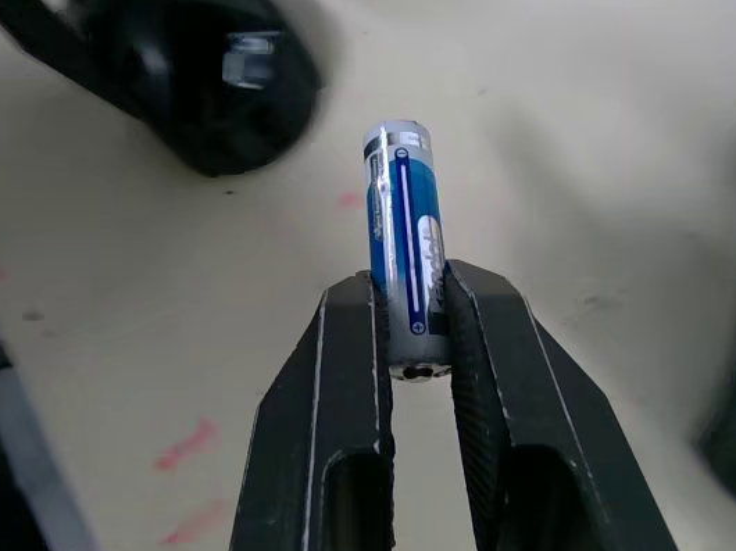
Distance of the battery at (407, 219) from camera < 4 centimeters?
no
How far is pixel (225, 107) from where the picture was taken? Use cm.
That's 17.0 centimeters.
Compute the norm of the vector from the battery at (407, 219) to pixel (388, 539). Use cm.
5.3 centimeters or so.
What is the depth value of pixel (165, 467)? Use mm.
Roughly 167 millimeters.
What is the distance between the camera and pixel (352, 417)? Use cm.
Roughly 6.2 centimeters.
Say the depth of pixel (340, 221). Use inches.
I'd say 6.9 inches.
